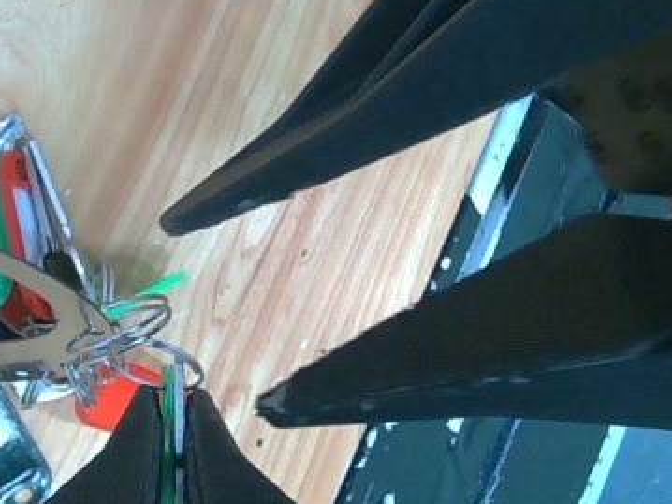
Find the distance between the spot at pixel <459, 154> and the camera. Tell me briefly. The spot at pixel <459, 154> sits 31.6 cm from the camera.
Estimate the camera's range to the spot at pixel <504, 6>. Tell me briefly. The range from the camera to the spot at pixel <504, 6> is 10.4 cm.
From the camera, how far is the spot at pixel <568, 57>? Tell me briefly. The depth of the spot at pixel <568, 57> is 10.4 cm.
Guess how far the spot at pixel <137, 197> is from the lens. Tell me briefly. The spot at pixel <137, 197> is at a depth of 24.4 cm.
